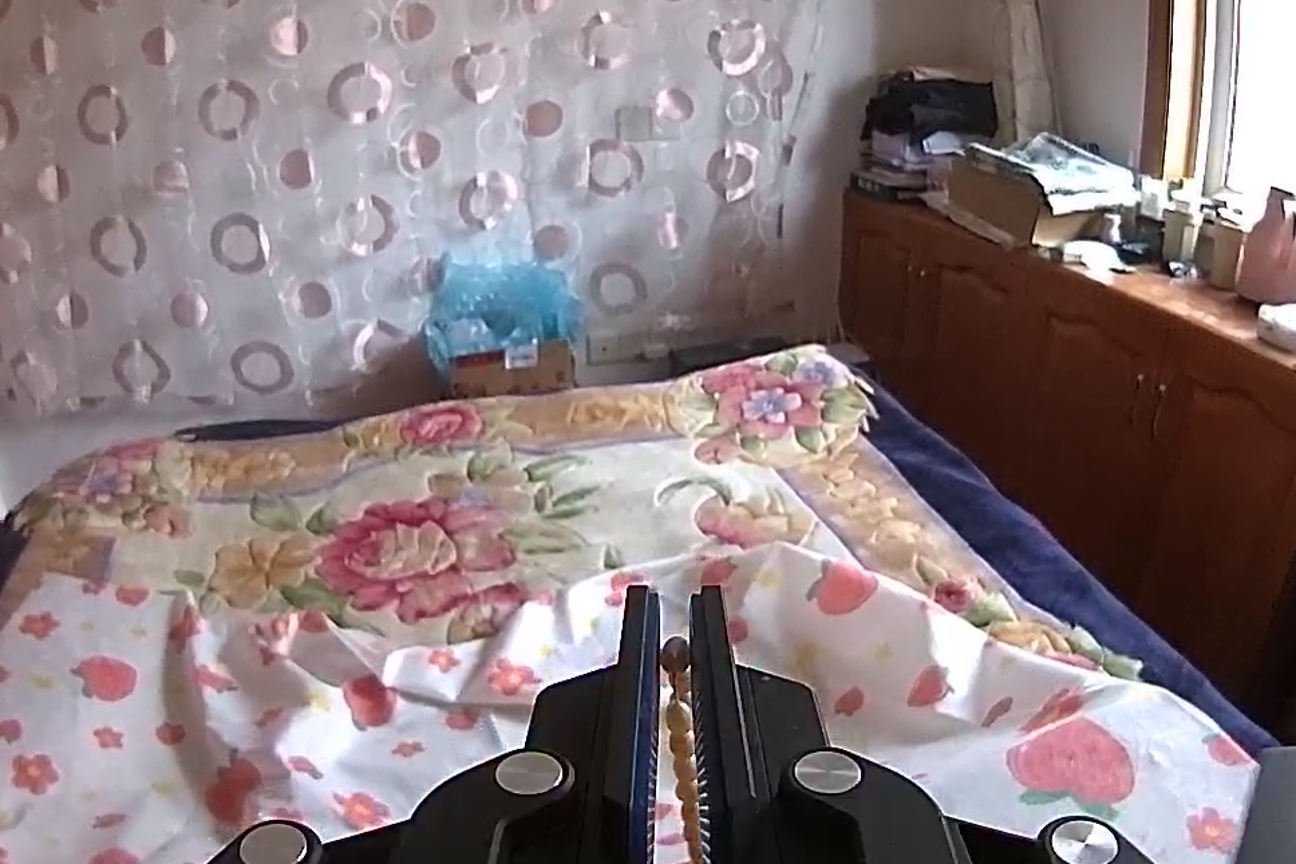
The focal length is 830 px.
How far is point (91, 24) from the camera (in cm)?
140.5
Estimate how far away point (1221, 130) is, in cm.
161.7
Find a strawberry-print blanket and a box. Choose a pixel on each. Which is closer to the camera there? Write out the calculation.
Strawberry-print blanket: pixel (285, 628), depth ≈ 84.6 cm
Box: pixel (509, 369), depth ≈ 186.0 cm
Depths: 84.6 < 186.0
Answer: strawberry-print blanket
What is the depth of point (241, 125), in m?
1.650
